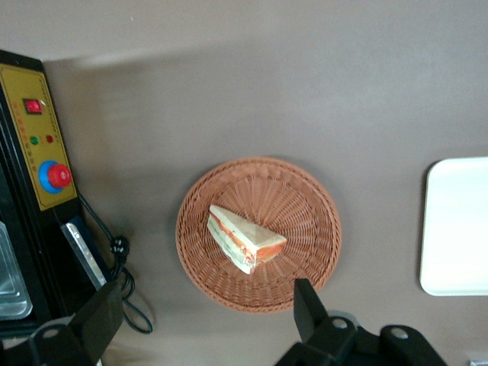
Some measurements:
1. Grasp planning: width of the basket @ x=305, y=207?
It's about 29.8 centimeters across.
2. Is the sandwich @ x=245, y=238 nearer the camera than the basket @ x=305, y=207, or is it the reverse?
Should be the sandwich.
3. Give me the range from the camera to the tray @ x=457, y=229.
Maybe 54.6 centimeters.
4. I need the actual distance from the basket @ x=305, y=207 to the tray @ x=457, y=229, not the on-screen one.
About 28.5 centimeters apart.
